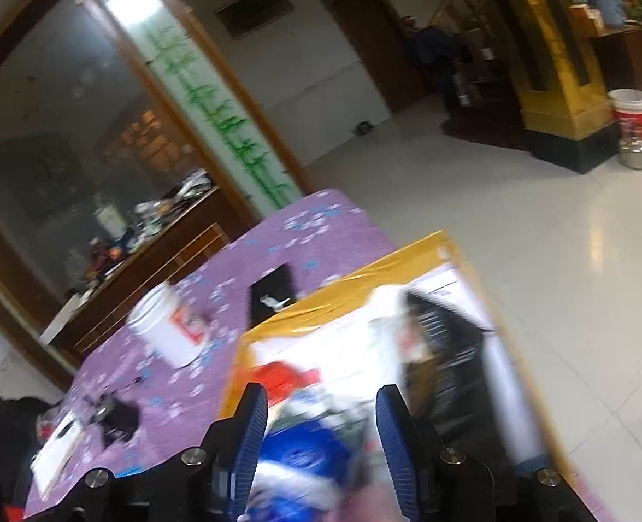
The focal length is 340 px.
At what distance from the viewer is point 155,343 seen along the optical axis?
1.437ft

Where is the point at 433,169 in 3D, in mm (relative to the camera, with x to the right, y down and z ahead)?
(865, -730, 2451)

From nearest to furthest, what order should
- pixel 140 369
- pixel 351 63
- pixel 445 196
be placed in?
pixel 140 369 → pixel 445 196 → pixel 351 63

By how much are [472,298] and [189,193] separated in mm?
1244

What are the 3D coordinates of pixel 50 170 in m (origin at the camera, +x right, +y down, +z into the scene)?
(-1.245, -0.477, 1.154)

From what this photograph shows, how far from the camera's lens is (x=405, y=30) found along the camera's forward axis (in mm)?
4016

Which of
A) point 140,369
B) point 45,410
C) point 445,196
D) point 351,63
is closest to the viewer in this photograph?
point 140,369

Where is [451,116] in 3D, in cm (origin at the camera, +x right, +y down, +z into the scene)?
(124.7, -143.0, 288.0)

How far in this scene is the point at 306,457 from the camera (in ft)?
0.518

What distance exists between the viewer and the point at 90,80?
1055mm

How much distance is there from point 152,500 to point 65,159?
166.7 centimetres

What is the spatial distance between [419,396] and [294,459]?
76 millimetres

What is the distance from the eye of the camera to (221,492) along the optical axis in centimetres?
6.5

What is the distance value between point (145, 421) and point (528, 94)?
2231 mm

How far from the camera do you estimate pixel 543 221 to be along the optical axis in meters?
1.368

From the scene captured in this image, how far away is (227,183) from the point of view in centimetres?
126.0

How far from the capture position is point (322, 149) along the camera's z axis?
452.1 cm

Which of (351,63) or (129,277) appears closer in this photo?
(129,277)

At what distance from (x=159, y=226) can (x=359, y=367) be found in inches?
49.31

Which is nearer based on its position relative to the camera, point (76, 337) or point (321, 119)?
point (76, 337)

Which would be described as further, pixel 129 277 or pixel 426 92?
pixel 426 92

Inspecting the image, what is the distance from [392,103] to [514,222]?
3700 mm

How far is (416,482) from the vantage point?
6.5 centimetres
